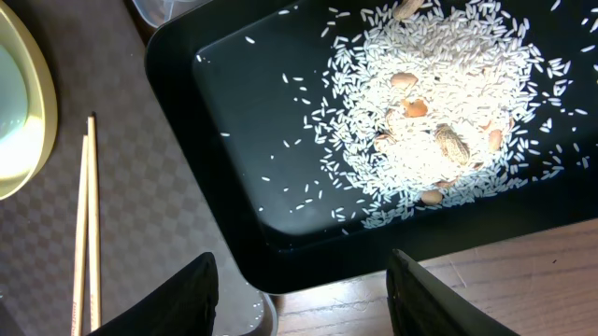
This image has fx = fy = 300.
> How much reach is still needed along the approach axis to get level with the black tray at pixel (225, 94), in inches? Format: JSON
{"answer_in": 5.8}
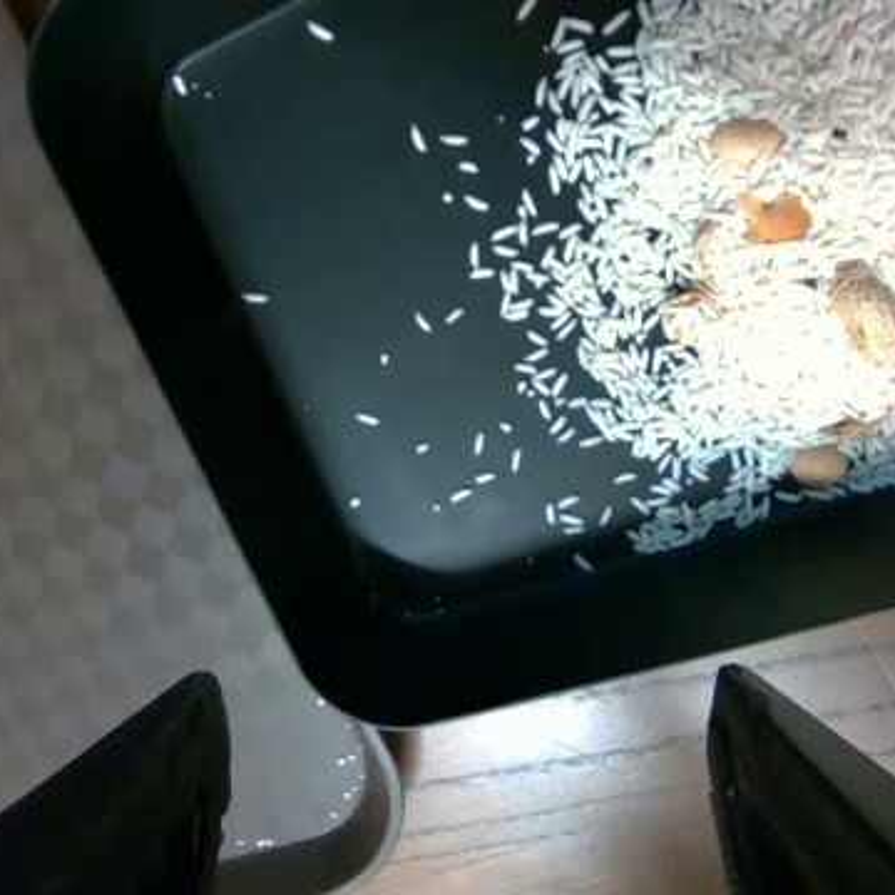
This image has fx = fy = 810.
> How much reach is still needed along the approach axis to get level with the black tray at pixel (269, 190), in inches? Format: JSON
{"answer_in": 5.8}
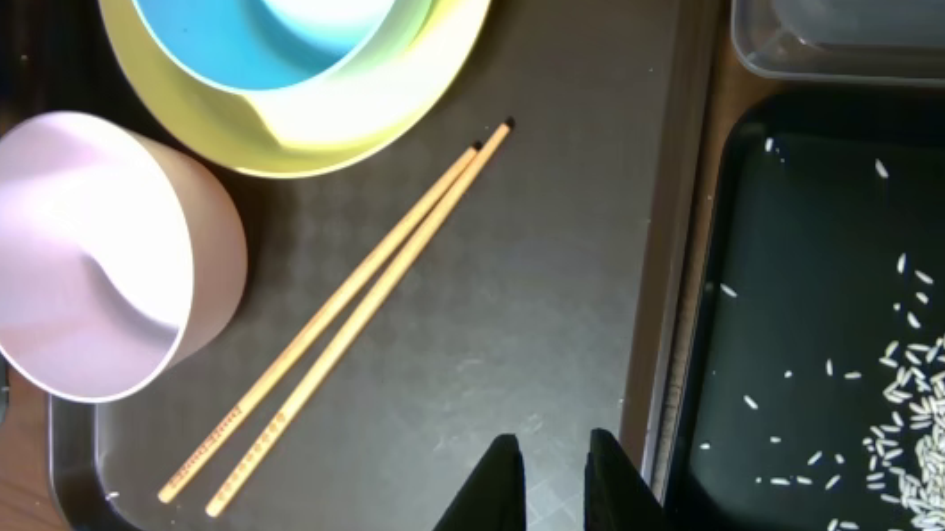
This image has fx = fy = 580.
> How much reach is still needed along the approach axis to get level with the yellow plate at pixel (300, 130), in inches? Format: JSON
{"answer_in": 7.4}
